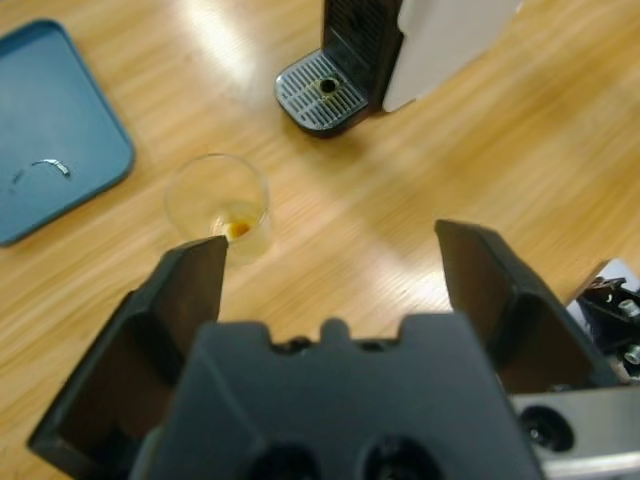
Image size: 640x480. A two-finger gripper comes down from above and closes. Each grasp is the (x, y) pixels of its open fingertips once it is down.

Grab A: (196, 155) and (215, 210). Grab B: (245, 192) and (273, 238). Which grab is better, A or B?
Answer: A

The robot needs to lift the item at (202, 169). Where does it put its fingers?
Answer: [[162, 204], [267, 166]]

